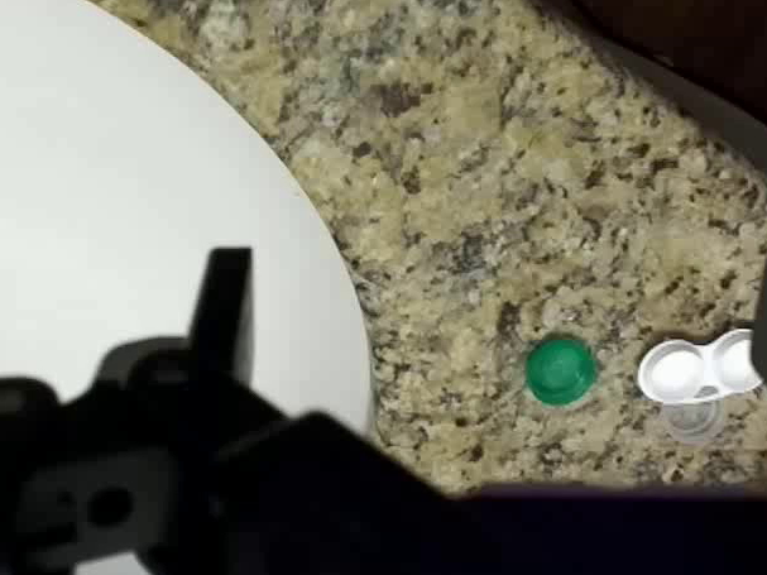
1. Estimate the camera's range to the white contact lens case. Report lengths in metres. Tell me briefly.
Close to 0.470 metres.
